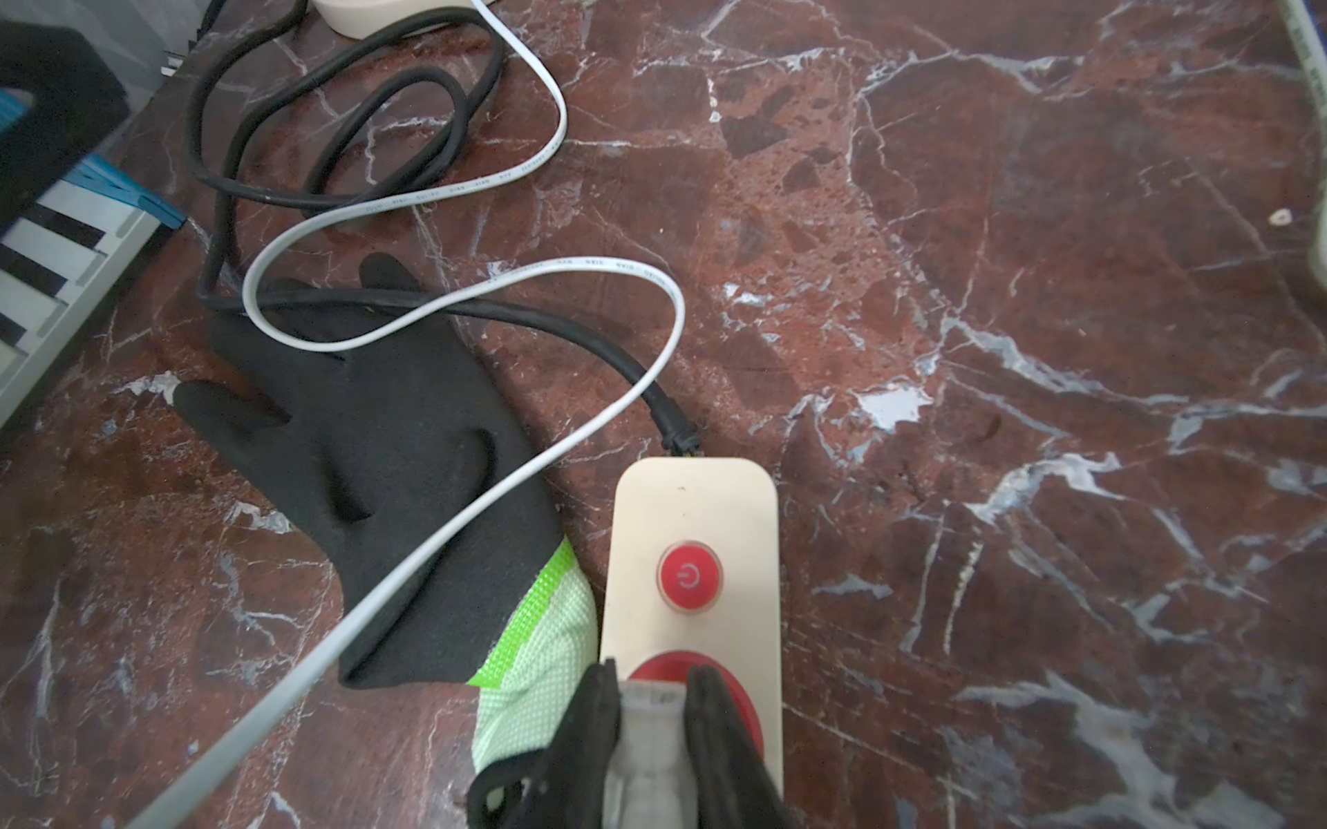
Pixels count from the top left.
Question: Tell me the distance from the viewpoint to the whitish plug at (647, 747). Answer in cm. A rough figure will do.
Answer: 8

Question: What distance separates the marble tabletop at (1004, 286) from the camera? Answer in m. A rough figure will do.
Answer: 0.16

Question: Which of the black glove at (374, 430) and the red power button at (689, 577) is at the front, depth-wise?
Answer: red power button

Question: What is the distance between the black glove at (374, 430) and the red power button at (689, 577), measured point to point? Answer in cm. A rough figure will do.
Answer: 14

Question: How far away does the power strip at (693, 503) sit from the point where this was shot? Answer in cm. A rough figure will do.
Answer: 13

